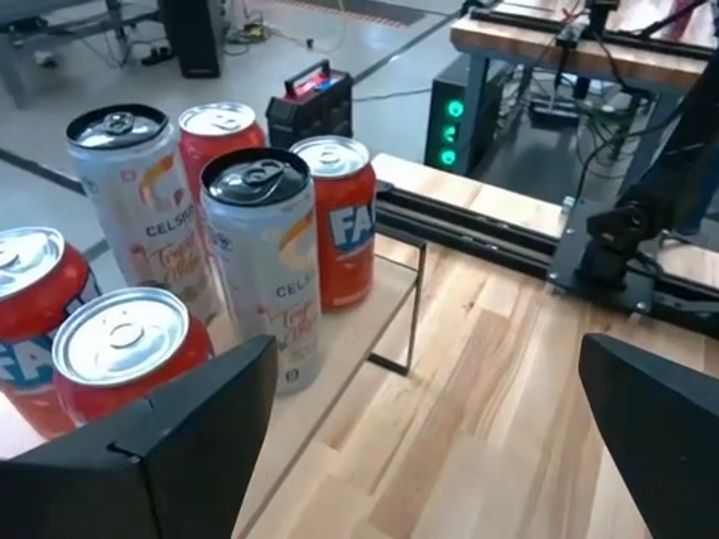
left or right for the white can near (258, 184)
Confirmed: left.
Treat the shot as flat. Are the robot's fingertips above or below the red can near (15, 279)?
In the shot, the robot's fingertips are below the red can near (15, 279).
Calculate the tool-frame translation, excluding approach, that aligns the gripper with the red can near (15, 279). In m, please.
Move the gripper 0.188 m left and 0.025 m down.
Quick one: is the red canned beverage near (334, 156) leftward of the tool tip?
Yes
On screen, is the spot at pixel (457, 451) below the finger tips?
Yes.
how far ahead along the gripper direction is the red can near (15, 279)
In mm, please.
About 116 mm, forward only.
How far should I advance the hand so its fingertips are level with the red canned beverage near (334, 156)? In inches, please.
Around 9.4 in to go.
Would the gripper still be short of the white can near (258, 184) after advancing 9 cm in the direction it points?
Yes
